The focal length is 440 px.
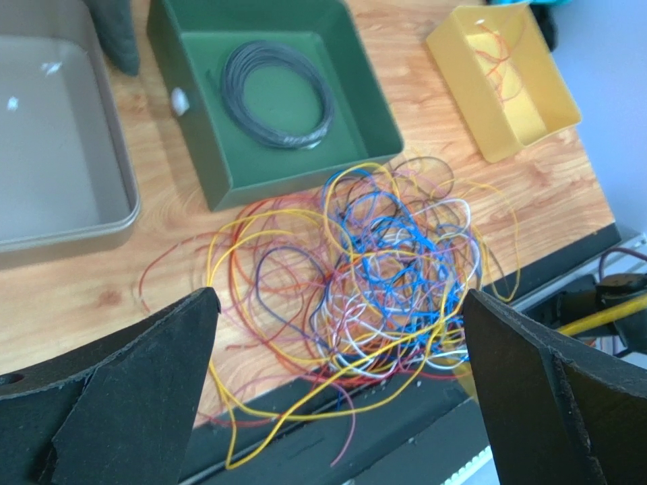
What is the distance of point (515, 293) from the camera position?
559 millimetres

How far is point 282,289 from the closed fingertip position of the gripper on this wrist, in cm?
26.3

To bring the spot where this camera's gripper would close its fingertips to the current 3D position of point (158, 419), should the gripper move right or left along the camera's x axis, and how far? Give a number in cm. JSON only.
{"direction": "left", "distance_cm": 4.4}

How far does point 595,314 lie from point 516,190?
19.6 cm

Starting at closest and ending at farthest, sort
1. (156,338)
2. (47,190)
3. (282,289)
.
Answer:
(156,338), (47,190), (282,289)

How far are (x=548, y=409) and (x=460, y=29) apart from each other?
22.33 inches

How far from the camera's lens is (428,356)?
0.456 meters

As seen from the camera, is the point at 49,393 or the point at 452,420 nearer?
the point at 49,393

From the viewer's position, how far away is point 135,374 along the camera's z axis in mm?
91

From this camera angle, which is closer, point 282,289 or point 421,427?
point 282,289

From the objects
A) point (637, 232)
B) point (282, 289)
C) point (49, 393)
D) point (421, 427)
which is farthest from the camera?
point (637, 232)

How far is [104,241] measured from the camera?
0.322 meters

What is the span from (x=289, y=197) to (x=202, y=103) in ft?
0.406

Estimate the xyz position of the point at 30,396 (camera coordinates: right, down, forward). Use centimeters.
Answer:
(-4.1, 2.1, 6.2)

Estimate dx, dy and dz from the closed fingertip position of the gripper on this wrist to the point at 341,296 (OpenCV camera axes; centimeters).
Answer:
(1.2, 3.3, 27.9)

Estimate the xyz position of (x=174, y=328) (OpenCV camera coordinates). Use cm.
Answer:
(-3.7, 2.2, 11.1)

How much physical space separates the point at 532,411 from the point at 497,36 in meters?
0.733

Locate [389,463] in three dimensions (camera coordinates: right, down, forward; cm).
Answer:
(6.2, 20.7, 40.4)

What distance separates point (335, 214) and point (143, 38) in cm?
24.4

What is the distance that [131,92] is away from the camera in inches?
15.34

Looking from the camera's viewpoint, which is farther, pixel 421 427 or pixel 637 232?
pixel 637 232

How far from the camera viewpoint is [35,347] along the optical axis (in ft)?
1.017

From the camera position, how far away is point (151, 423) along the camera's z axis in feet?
0.325

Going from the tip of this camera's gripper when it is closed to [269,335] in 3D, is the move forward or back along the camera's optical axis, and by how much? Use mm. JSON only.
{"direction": "forward", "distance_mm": 240}

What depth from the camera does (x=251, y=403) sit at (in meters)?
0.369

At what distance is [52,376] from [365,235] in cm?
39.8

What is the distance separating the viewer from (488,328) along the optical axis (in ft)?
0.395
